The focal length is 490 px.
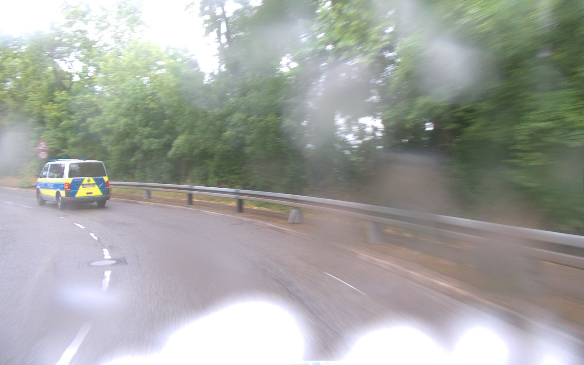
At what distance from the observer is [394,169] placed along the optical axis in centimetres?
1410

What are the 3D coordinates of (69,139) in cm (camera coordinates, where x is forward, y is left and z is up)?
(3164, 1462, 245)

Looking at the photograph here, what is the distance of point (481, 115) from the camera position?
30.8 feet

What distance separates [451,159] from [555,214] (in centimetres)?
250

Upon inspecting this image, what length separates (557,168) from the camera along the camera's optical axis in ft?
29.4

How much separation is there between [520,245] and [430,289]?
4.16 ft

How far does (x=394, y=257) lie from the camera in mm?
8074

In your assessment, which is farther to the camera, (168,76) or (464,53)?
(168,76)

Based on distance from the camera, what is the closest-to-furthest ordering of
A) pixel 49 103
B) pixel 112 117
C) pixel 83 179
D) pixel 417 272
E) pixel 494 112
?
pixel 417 272
pixel 494 112
pixel 83 179
pixel 112 117
pixel 49 103

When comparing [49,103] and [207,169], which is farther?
[49,103]

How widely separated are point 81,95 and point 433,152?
25.9 meters

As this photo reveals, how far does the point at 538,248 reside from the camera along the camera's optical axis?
17.9 feet

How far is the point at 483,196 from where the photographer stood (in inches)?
390

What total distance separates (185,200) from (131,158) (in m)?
10.6

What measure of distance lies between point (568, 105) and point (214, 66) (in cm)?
1672

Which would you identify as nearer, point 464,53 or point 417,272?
point 417,272

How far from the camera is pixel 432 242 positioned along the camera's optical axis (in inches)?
378

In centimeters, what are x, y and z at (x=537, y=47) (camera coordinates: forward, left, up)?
(969, -475, 248)

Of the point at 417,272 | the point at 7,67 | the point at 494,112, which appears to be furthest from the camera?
the point at 7,67

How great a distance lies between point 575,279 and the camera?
20.4 feet

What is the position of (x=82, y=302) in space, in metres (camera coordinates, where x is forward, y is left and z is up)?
(6.26, 2.73, -1.50)

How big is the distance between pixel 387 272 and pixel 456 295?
59.6 inches

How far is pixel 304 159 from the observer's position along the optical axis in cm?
1984
